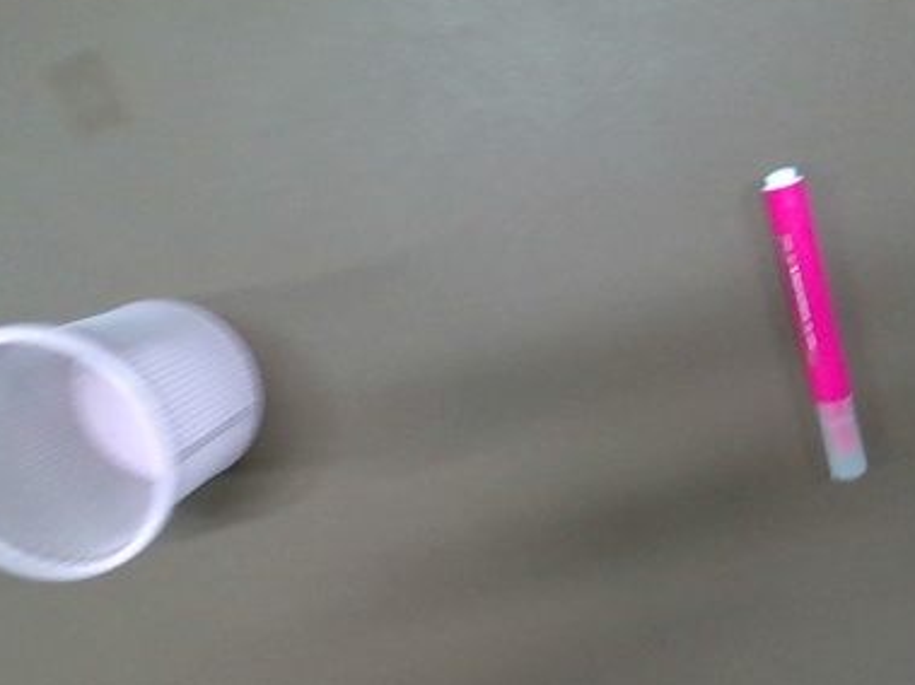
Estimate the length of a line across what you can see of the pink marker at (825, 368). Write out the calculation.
Real size ≈ 13.5 cm
Opposite edges: (779, 169), (852, 479)
Apparent size = sqrt((852 - 779)^2 + (479 - 169)^2) = 318 px
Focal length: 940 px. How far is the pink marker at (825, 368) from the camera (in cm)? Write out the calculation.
Depth = focal length * real size / apparent size = 940 * 13.5 / 318 = 39.9 cm
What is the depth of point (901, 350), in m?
0.393
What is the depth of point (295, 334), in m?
0.396
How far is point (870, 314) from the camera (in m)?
0.388
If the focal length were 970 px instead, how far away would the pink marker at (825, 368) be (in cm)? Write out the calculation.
Depth = focal length * real size / apparent size = 970 * 13.5 / 318 = 41.2 cm
